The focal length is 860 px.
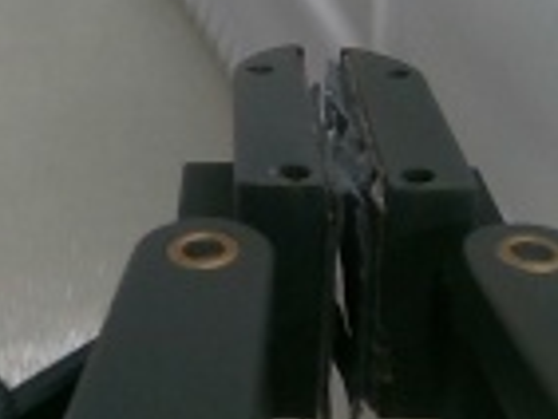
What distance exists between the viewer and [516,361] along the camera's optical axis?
0.068m

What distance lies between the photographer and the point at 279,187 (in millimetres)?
85

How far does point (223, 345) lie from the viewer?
0.216ft

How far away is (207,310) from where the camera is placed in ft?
0.229

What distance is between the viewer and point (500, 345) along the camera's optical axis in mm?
70

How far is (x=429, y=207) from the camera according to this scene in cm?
8.5

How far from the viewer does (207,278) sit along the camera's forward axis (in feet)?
0.242

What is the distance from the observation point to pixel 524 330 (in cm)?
6.9

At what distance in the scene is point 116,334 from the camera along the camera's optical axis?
67mm

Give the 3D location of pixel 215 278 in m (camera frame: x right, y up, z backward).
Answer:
(-0.005, -0.006, -0.074)

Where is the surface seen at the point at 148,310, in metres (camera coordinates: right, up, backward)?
(-0.011, -0.008, -0.070)

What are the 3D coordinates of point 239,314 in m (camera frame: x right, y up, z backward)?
(-0.003, -0.008, -0.069)
